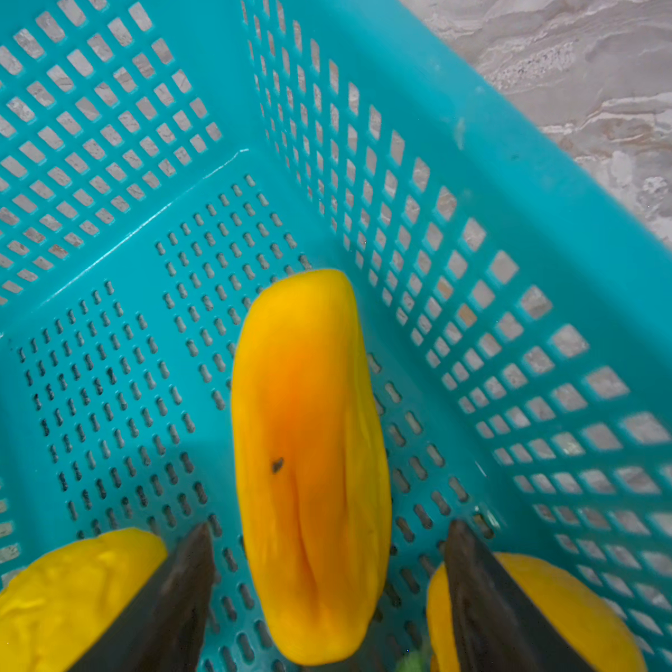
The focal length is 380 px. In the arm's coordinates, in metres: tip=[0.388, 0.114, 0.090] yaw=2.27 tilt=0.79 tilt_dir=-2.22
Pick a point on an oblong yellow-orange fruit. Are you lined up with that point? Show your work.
Oblong yellow-orange fruit: pixel (309, 443)
Where the gripper would land if it went straight down: (339, 522)
Gap right in the image ≈ -0.011 m
Gap up in the image ≈ 0.023 m
Image right, in the arm's axes = (cos(yaw), sin(yaw)) = (cos(2.27), sin(2.27)) = (-0.644, 0.765)
Image up, in the arm's axes = (-sin(yaw), cos(yaw)) = (-0.765, -0.644)
Move = gap right · image right + gap up · image up = -0.011 · (-0.644, 0.765) + 0.023 · (-0.765, -0.644) = (-0.011, -0.023) m
Goal = tip + move = (0.388, 0.114) + (-0.011, -0.023) = (0.377, 0.091) m
Distance to move = √((-0.011)² + (-0.023)²) = 0.025 m
Lined up (within 0.02 m)? 0.025 ≥ 0.02, so no
